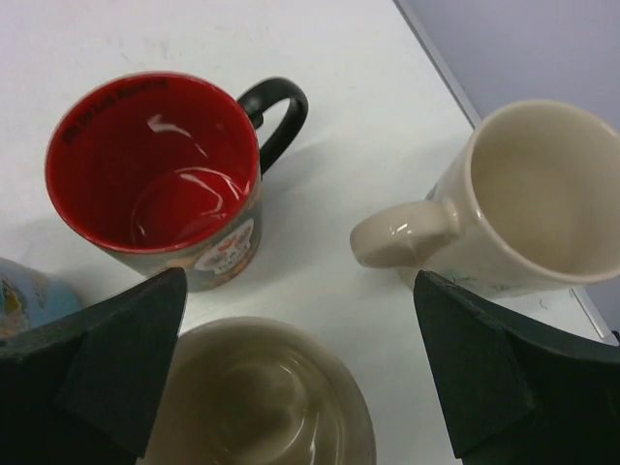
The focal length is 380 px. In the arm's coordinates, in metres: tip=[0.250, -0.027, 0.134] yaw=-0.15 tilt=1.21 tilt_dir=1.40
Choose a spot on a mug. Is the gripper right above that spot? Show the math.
Mug: pixel (156, 164)
Spot straight below the gripper: (292, 319)
Error right in the image ≈ -0.099 m
Error up in the image ≈ 0.102 m
Image right, in the arm's axes = (cos(yaw), sin(yaw)) = (cos(-0.15), sin(-0.15)) = (0.989, -0.149)
Image up, in the arm's axes = (-sin(yaw), cos(yaw)) = (0.149, 0.989)
Move = error right × image right + error up × image up = -0.099 × (0.989, -0.149) + 0.102 × (0.149, 0.989) = (-0.083, 0.116) m
Goal = tip + move = (0.250, -0.027) + (-0.083, 0.116) = (0.167, 0.089) m
Distance to move = √((-0.083)² + 0.116²) = 0.143 m
Lined up (within 0.02 m)? 0.143 ≥ 0.02, so no
